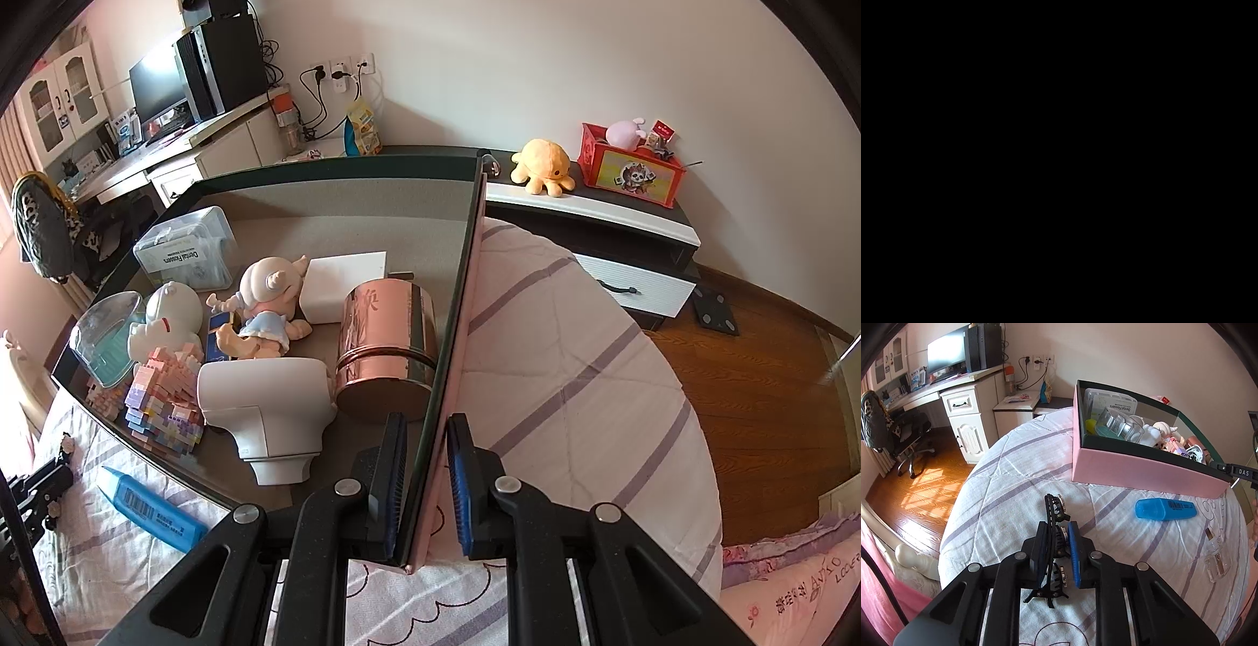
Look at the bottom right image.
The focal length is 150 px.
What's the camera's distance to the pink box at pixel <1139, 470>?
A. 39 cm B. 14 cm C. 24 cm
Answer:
B.
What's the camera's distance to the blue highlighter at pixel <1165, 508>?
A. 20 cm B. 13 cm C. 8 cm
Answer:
B.
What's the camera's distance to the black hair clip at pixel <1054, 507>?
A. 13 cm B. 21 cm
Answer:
A.
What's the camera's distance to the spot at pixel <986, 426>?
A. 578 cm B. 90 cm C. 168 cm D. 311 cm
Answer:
B.
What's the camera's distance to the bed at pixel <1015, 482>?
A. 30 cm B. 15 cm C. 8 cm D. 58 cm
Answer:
B.
